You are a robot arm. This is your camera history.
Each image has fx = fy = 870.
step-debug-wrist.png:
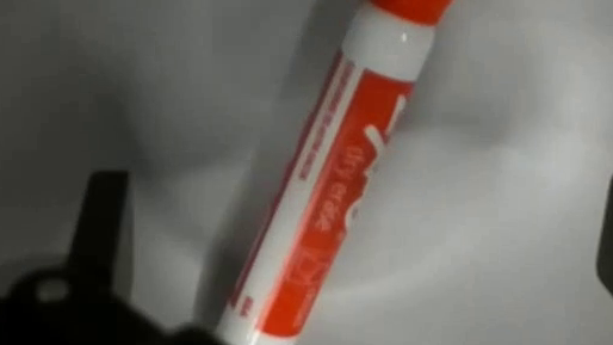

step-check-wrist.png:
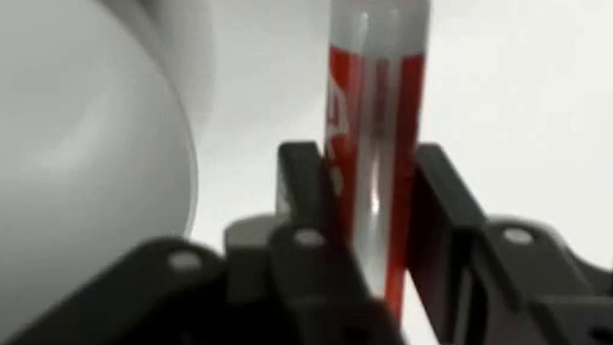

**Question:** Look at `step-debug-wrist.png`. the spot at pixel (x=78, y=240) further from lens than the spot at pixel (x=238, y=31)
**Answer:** No.

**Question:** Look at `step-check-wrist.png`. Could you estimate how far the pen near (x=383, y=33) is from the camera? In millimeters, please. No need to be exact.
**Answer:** Approx. 142 mm.

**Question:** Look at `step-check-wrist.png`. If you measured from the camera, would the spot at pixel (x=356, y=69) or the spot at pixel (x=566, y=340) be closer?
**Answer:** The spot at pixel (x=566, y=340).

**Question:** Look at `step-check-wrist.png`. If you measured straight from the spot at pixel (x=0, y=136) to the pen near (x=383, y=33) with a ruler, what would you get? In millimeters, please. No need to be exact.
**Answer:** Approx. 216 mm.

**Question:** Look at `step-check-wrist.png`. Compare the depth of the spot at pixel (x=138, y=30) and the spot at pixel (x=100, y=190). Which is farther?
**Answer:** The spot at pixel (x=100, y=190).

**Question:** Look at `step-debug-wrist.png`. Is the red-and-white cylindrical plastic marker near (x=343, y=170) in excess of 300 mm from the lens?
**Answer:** No.

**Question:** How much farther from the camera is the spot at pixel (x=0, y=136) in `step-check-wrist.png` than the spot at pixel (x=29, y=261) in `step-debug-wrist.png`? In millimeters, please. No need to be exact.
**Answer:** 146 mm.

